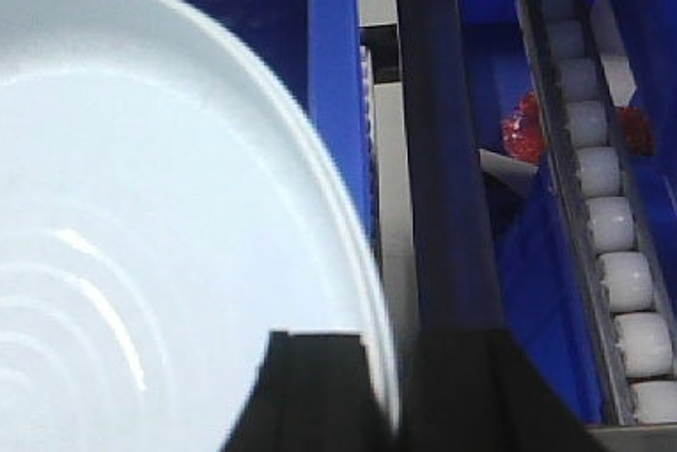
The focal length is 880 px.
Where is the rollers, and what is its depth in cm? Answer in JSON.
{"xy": [606, 229], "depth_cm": 45.9}
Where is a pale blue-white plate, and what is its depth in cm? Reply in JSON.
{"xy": [50, 291], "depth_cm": 17.4}
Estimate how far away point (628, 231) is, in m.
0.456
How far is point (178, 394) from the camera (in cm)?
16.1
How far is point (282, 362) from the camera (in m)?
0.106
